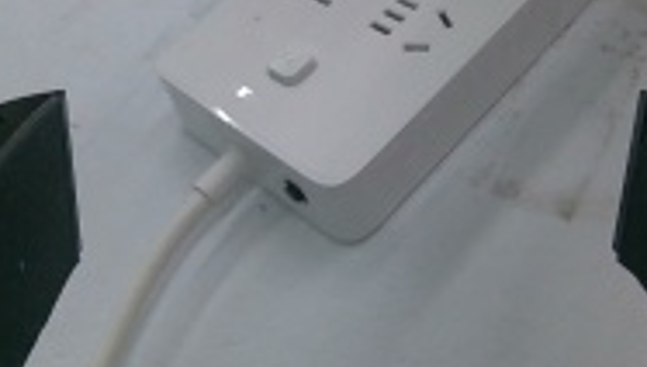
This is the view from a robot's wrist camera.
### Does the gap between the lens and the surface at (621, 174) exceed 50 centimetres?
no

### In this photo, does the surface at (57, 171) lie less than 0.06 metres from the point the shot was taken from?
no

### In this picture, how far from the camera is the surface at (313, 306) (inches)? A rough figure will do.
The camera is 8 inches from the surface at (313, 306).

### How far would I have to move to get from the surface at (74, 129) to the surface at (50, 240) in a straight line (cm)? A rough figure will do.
About 19 centimetres.

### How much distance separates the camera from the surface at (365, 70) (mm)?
I'd estimate 220 millimetres.

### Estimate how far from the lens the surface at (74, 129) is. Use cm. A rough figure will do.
Roughly 27 centimetres from the viewpoint.

